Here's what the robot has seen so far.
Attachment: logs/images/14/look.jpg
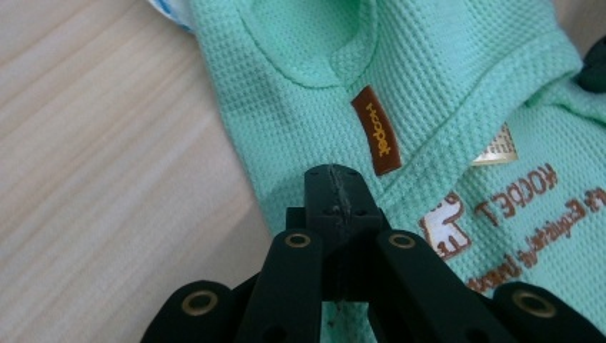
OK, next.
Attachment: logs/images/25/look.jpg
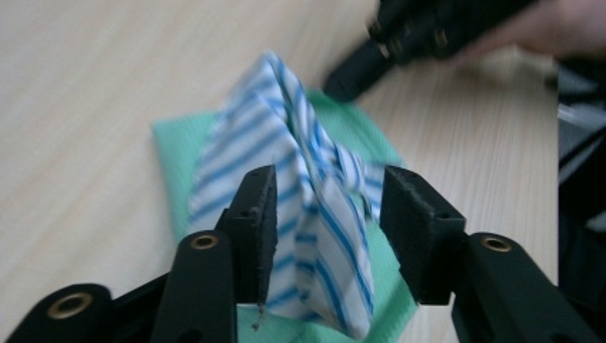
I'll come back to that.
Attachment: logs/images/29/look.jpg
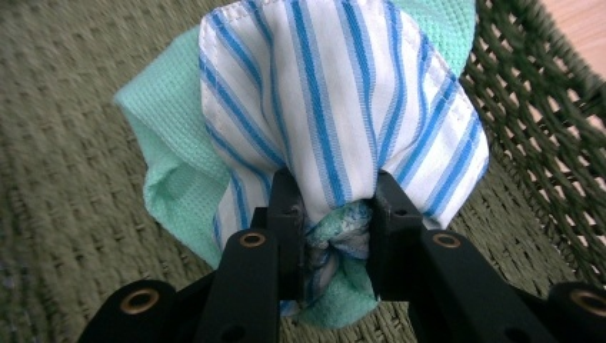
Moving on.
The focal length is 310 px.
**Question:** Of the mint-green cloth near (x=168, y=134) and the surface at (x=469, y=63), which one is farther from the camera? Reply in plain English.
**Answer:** The surface at (x=469, y=63) is further away.

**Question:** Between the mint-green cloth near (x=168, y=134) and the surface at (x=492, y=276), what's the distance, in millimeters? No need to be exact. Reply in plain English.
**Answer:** Estimated: 105 millimetres.

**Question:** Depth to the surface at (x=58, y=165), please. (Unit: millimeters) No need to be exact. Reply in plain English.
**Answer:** The surface at (x=58, y=165) sits about 169 millimetres away.

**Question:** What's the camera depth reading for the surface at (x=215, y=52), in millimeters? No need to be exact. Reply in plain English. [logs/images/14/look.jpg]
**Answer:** It's roughly 105 millimetres from the lens.

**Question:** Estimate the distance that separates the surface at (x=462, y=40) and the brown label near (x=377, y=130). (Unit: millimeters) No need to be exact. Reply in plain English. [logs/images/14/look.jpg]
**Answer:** Straight line: 53 millimetres.

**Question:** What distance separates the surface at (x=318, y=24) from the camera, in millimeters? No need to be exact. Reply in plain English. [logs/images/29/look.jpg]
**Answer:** 88 millimetres.

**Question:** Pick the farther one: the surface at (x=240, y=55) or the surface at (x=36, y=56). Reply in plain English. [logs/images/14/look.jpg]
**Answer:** The surface at (x=36, y=56) lies farther out.

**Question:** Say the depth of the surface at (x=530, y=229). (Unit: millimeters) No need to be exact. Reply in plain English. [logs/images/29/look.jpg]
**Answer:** Roughly 176 millimetres.

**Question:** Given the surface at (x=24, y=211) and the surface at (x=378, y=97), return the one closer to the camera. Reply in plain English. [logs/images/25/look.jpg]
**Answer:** The surface at (x=24, y=211) is closer to the camera.

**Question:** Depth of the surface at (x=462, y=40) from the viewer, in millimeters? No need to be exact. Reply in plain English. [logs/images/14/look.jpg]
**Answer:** Depth: 116 millimetres.

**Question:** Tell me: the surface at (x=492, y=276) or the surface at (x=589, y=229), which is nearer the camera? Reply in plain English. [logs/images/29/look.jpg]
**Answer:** The surface at (x=492, y=276), it seems.

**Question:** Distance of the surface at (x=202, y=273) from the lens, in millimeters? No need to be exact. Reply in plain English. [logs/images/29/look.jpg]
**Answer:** It's 158 millimetres away.

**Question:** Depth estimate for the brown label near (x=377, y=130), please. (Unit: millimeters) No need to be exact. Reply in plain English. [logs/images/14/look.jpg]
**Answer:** 100 millimetres or so.

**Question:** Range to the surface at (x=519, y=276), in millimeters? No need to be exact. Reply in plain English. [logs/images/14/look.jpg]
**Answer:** Maybe 100 millimetres.

